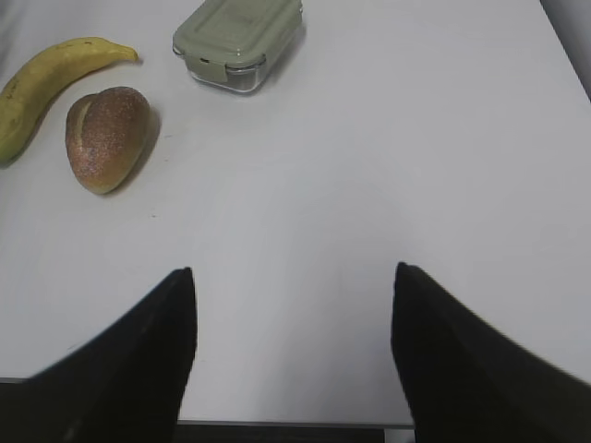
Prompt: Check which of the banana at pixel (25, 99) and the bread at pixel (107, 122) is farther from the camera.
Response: The banana.

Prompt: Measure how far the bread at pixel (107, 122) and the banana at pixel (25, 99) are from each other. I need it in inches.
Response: 5.1 in.

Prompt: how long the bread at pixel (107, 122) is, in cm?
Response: 9.6 cm.

